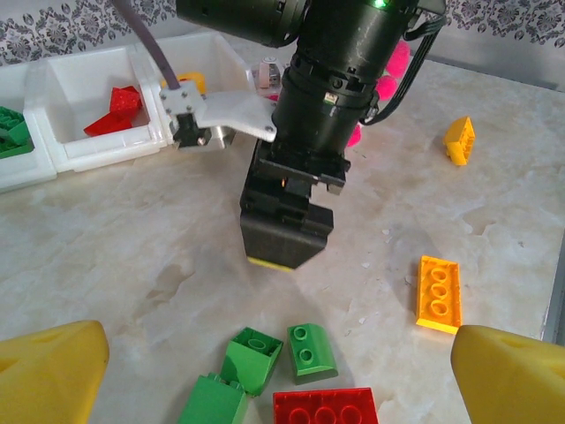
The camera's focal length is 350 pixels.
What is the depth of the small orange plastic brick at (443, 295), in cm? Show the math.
Physical size: about 3.5 cm
Edge pixels: (418, 295), (460, 295)
Size in the image = 460 - 418 = 42 px
Depth = focal length * physical size / size in the image = 350 * 3.5 / 42 = 29.2 cm
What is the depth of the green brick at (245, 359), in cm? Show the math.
Physical size: about 3.4 cm
Edge pixels: (226, 351), (272, 370)
Size in the image = sqrt((272 - 226)^2 + (370 - 351)^2) = 50 px
Depth = focal length * physical size / size in the image = 350 * 3.4 / 50 = 23.8 cm
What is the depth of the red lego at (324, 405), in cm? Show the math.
Physical size: about 6.3 cm
Edge pixels: (274, 405), (374, 405)
Size in the image = 374 - 274 = 100 px
Depth = focal length * physical size / size in the image = 350 * 6.3 / 100 = 22.1 cm
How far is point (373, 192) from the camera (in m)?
0.382
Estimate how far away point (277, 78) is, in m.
0.532
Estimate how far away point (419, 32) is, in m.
0.206
